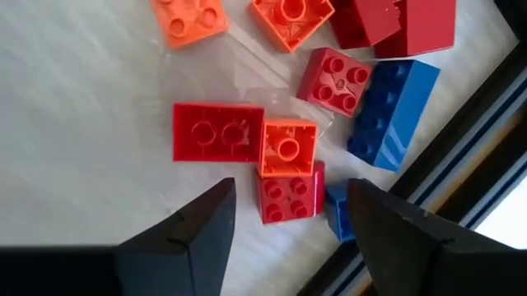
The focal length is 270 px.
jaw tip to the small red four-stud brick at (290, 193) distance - 2.3 inches.
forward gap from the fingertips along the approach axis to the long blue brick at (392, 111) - 2.1 inches.
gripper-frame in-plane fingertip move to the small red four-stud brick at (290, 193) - Right by 0.2 inches, down by 1.1 inches.
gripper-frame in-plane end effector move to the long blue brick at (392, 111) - Right by 2.5 inches, up by 0.9 inches.
